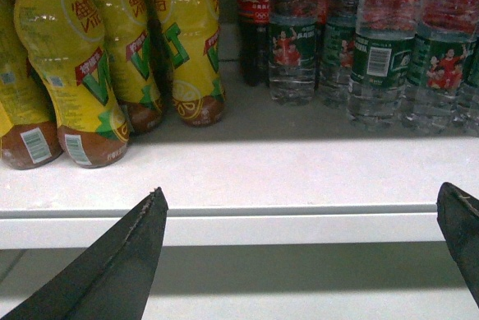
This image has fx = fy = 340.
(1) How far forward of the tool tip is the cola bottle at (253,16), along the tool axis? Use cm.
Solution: 40.9 cm
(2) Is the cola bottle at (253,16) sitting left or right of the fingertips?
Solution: left
